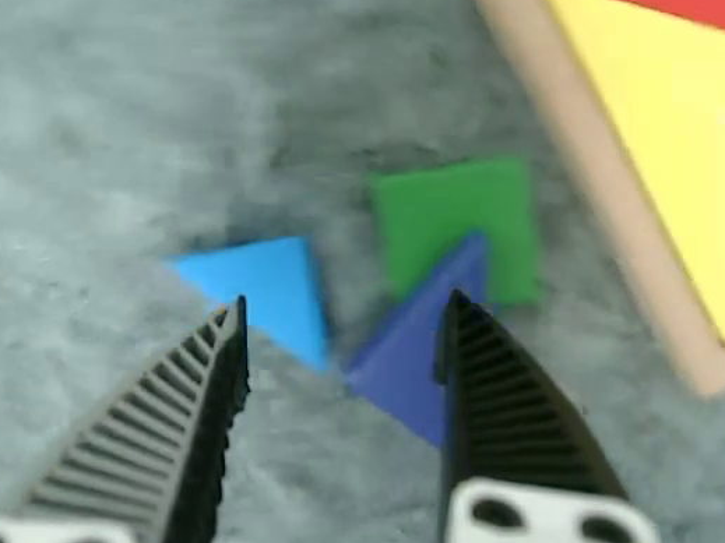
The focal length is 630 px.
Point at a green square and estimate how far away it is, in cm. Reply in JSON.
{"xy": [428, 208], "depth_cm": 14.4}
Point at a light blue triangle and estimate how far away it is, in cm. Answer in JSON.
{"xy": [273, 271], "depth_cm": 14.4}
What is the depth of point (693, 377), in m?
0.15
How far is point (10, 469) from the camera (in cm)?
16.0
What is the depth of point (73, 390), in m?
0.16
